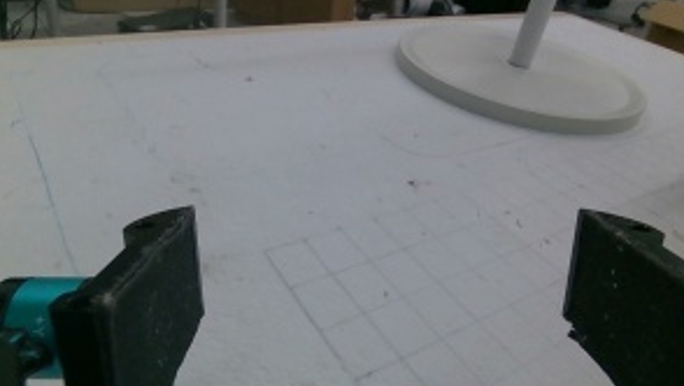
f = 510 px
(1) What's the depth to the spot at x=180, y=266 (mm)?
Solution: 89 mm
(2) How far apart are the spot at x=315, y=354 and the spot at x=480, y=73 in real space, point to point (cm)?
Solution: 30.2 cm
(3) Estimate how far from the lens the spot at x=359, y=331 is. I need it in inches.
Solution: 7.4 in
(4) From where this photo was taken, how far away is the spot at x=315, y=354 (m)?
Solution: 0.176 m
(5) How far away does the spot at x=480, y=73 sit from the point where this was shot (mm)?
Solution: 407 mm
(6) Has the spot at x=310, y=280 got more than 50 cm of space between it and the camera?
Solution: No
